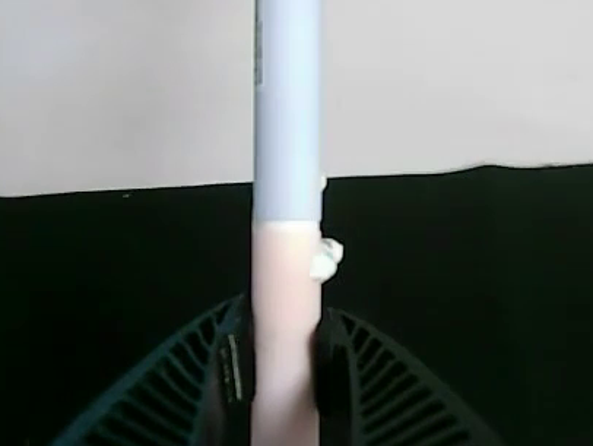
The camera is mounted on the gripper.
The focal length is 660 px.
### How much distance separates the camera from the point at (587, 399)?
about 39.3 cm

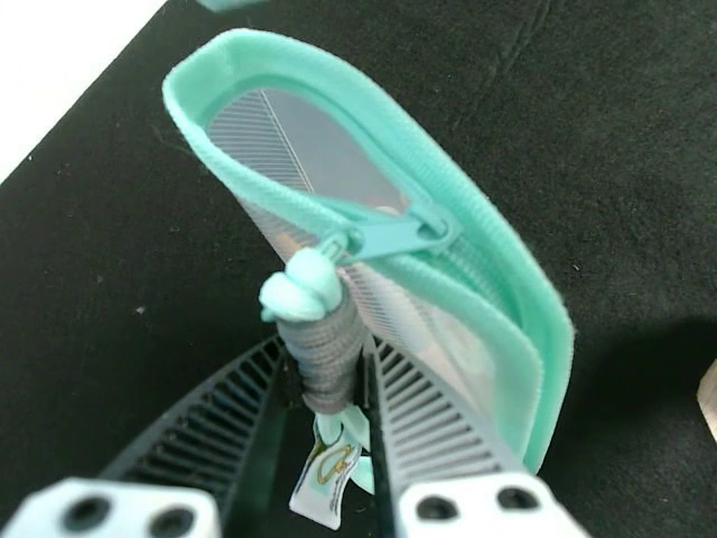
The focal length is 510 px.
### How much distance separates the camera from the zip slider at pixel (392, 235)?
about 12.0 cm

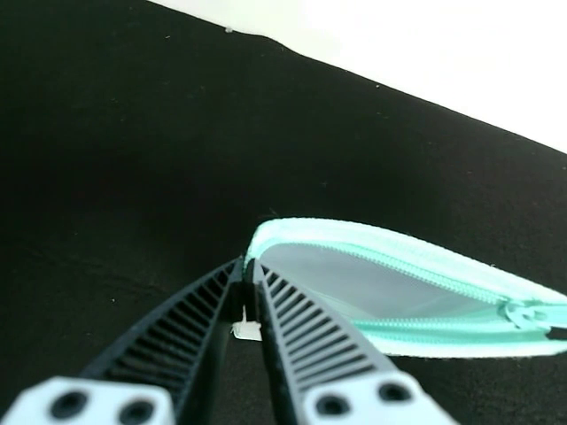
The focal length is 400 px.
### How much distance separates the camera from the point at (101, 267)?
about 28.6 cm

